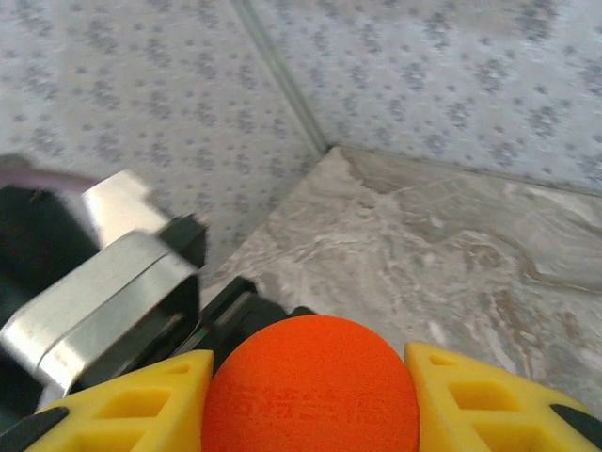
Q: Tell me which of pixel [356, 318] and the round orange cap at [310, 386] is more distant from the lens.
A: Pixel [356, 318].
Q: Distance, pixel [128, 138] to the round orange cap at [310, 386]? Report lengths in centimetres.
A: 66.8 cm.
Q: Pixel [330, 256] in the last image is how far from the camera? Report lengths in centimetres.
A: 62.0 cm.
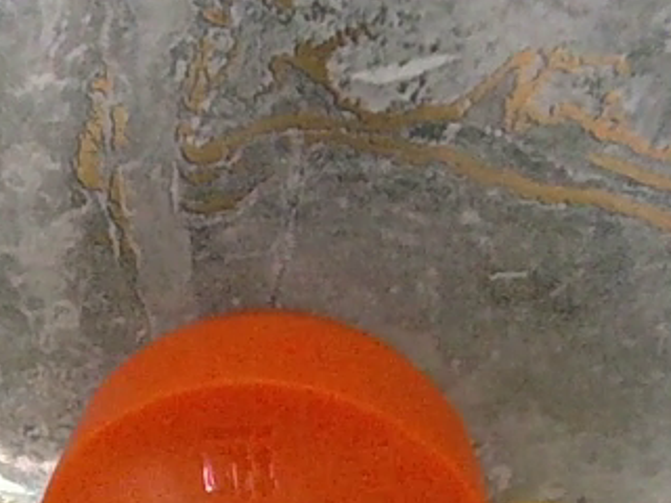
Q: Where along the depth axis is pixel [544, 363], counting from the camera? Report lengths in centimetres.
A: 9.9 cm.
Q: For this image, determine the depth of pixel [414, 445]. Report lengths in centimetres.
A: 8.1 cm.
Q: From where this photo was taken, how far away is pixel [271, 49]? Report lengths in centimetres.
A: 8.7 cm.
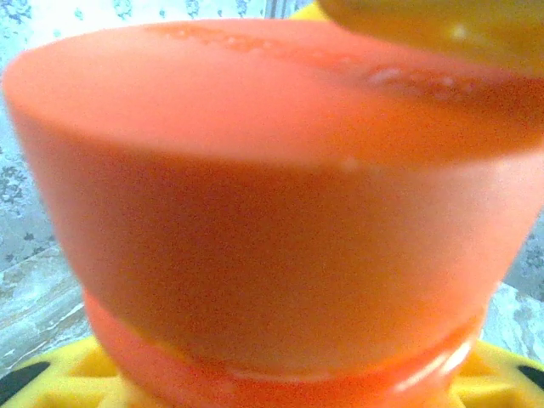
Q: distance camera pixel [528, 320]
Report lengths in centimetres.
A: 49.0 cm.
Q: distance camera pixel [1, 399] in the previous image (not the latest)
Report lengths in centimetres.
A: 10.0 cm.
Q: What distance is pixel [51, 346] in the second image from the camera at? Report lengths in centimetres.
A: 9.7 cm.
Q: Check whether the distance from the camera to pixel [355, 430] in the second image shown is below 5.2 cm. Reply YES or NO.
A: NO.
